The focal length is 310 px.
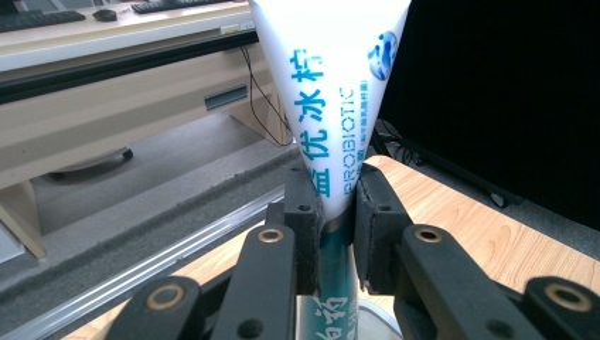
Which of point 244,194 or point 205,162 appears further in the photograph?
point 205,162

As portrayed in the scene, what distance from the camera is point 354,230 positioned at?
96mm

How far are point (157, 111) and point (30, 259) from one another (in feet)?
2.396

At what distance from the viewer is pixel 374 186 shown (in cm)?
8.8

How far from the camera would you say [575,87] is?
2.461 ft

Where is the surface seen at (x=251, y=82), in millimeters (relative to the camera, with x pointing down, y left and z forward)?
(-405, 223, 1435)

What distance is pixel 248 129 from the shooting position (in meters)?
1.869

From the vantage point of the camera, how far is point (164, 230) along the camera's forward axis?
1.252 m

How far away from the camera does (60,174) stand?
156.2 cm

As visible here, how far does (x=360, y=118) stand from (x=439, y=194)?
0.458 m

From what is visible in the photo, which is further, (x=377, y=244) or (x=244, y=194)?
(x=244, y=194)

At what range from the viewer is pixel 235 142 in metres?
1.753

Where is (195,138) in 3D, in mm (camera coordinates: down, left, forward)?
(-184, 606, 1807)

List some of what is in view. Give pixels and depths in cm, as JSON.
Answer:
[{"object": "tube", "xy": [333, 106], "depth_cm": 7.8}]

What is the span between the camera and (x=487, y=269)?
14.66 inches

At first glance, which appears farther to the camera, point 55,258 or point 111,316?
point 55,258

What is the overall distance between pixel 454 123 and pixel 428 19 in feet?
1.226

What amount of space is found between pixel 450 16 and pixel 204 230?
114.4 cm
